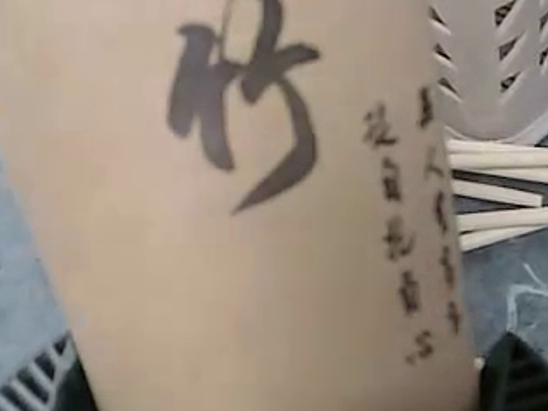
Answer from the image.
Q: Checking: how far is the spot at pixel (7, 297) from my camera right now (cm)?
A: The spot at pixel (7, 297) sits about 33.1 centimetres away.
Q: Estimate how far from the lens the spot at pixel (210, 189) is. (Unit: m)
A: Maybe 0.079 metres.
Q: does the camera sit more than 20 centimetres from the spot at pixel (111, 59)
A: Nope
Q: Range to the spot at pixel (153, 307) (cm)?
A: Estimated at 8.5 centimetres.
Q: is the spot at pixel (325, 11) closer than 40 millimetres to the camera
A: Nope
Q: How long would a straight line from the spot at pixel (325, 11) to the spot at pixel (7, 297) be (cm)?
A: I'd say 28.7 centimetres.
